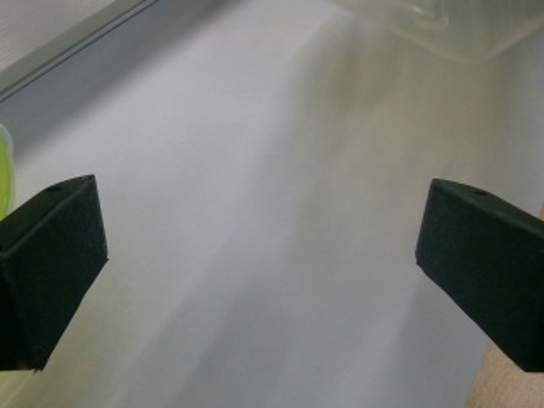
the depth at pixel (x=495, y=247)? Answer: I'd estimate 3.2 inches.
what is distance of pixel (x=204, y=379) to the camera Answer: Its depth is about 4.9 inches.
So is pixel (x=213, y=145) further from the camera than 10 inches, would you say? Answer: no
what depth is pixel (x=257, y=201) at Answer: It's roughly 6.5 inches from the lens.
